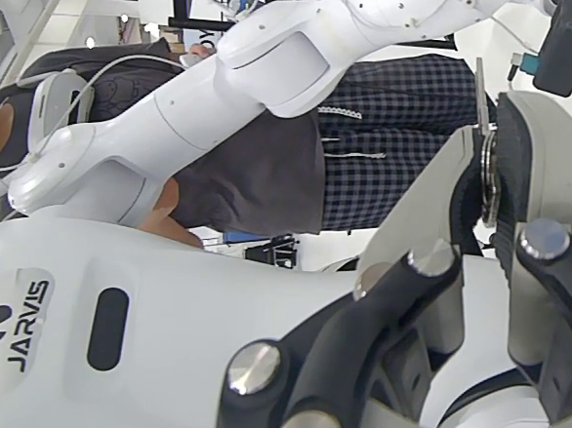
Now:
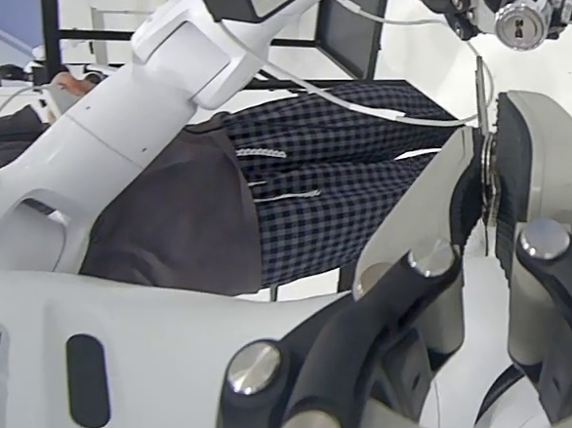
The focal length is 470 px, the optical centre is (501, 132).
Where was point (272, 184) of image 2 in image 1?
[344, 142]
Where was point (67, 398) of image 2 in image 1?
[88, 342]
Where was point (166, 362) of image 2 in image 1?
[176, 323]
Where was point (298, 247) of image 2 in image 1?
[358, 202]
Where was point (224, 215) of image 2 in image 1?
[294, 164]
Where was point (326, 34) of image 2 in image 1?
out of view
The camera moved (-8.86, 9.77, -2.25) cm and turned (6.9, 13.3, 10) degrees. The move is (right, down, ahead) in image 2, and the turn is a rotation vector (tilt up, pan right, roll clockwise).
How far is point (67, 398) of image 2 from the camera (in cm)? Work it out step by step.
Match in image 1: (88, 342)
Lens distortion: too large to triangulate
Estimated depth ≈ 26.5 cm
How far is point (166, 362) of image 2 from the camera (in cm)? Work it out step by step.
Match in image 1: (176, 323)
Lens distortion: too large to triangulate
Estimated depth ≈ 32.4 cm
